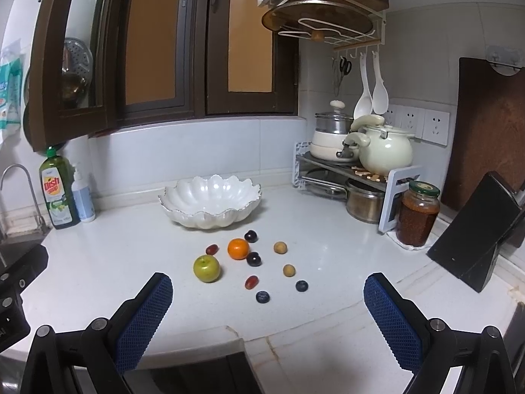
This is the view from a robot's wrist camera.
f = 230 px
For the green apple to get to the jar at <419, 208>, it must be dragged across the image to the right.
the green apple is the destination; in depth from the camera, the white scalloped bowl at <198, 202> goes closer
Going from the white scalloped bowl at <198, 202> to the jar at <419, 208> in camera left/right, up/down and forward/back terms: 552 millimetres right, 13 millimetres down and 248 millimetres back.
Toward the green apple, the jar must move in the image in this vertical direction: down.
